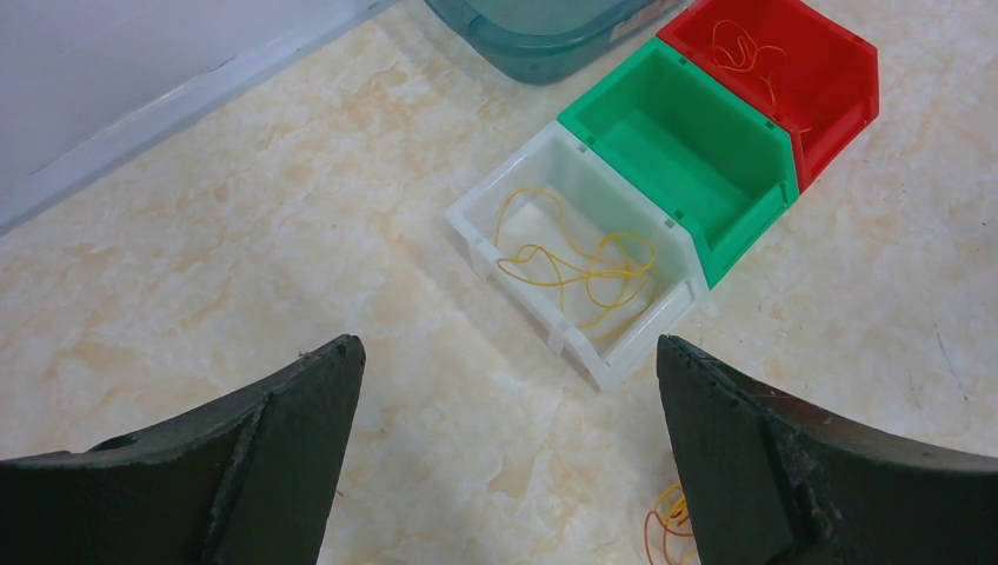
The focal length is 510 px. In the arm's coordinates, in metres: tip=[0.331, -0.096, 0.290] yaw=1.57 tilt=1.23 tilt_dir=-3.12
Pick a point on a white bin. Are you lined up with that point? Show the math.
White bin: at (556, 165)
Going straight down, the gripper lands at: (532, 429)
Error right in the image ≈ 0.025 m
Error up in the image ≈ 0.211 m
Image right, in the arm's axes = (cos(yaw), sin(yaw)) = (cos(1.57), sin(1.57)) = (0.001, 1.000)
Image up, in the arm's axes = (-sin(yaw), cos(yaw)) = (-1.000, 0.001)
Move = error right × image right + error up × image up = 0.025 × (0.001, 1.000) + 0.211 × (-1.000, 0.001) = (-0.211, 0.025) m
New position = tip + move = (0.331, -0.096) + (-0.211, 0.025) = (0.120, -0.071) m
Length of the move = √((-0.211)² + 0.025²) = 0.212 m
Lined up (within 0.02 m)? 0.212 ≥ 0.02, so no
